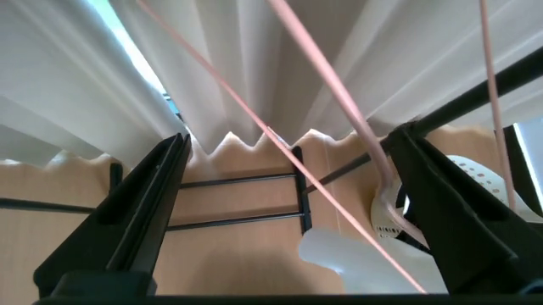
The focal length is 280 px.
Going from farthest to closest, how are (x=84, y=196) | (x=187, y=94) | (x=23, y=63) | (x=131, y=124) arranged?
1. (x=84, y=196)
2. (x=131, y=124)
3. (x=187, y=94)
4. (x=23, y=63)

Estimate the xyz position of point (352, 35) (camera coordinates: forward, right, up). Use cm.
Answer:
(50.9, 15.2, 21.4)

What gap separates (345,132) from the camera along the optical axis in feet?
3.762

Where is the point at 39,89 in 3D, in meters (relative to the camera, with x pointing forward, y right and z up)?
(0.549, -0.458, 0.124)

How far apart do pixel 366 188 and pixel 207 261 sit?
726 millimetres

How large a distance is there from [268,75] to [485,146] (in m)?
1.199

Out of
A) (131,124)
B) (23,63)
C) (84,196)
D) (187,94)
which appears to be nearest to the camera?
(23,63)

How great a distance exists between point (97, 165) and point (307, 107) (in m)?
0.901

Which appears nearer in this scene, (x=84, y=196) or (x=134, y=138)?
(x=134, y=138)

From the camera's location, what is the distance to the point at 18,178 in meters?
1.108

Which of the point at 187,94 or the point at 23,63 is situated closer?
the point at 23,63

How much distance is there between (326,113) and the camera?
3.426 feet

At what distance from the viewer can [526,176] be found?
1.190m

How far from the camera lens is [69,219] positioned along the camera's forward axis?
1.080 meters

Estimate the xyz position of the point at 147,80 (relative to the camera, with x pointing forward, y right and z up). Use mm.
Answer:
(603, -266, 155)

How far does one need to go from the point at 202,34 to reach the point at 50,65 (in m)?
0.295

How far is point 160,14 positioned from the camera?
0.418 meters

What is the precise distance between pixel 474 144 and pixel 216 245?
49.79 inches

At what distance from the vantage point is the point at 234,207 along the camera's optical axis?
113.9 centimetres

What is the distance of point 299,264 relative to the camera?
43.26 inches

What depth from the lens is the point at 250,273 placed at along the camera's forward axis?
3.537ft

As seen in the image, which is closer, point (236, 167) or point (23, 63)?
point (23, 63)

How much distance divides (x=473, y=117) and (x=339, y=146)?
1.854 ft
